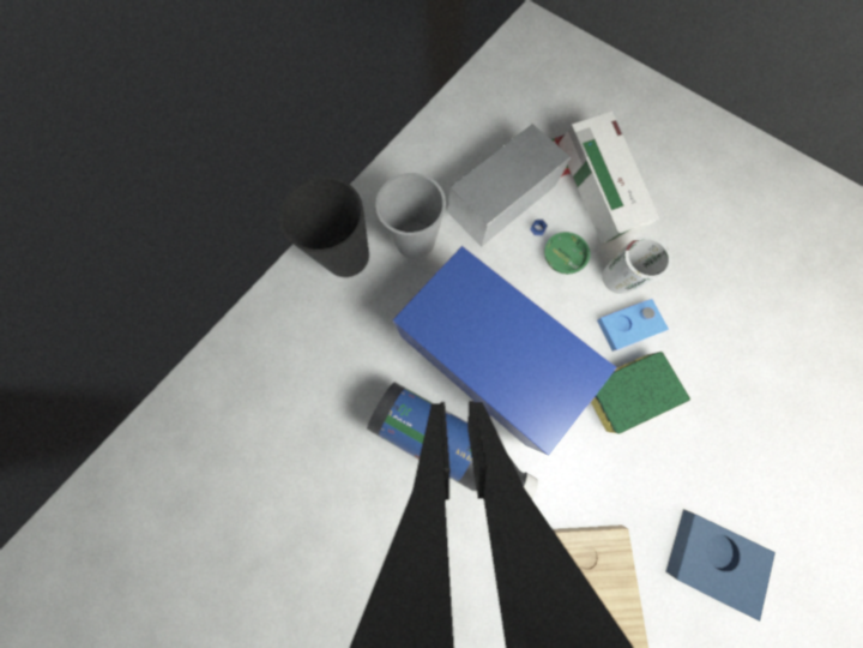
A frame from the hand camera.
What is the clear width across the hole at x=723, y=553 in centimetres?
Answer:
3.5 centimetres
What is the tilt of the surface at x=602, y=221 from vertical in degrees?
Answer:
0 degrees
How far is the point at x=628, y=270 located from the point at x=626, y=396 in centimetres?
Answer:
14.2 centimetres
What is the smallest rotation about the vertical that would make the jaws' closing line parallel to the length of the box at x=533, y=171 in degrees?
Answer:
40 degrees
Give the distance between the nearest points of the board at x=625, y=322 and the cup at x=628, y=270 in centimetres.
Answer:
1.7 centimetres
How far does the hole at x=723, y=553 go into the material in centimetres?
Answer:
1.0 centimetres
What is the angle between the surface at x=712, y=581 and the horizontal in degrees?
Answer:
0 degrees
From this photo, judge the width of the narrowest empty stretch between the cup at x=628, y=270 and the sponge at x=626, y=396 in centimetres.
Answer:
7.8 centimetres
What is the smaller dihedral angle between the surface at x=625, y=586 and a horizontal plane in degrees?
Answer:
0 degrees
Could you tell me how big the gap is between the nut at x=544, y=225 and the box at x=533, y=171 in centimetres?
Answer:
2.0 centimetres
